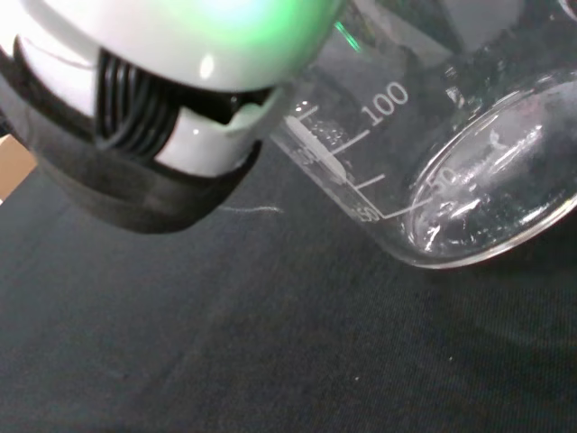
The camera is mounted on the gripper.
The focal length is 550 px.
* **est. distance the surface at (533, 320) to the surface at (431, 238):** 3.6cm.
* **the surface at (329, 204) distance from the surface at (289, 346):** 6.0cm.
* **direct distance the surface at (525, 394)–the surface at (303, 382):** 5.6cm.
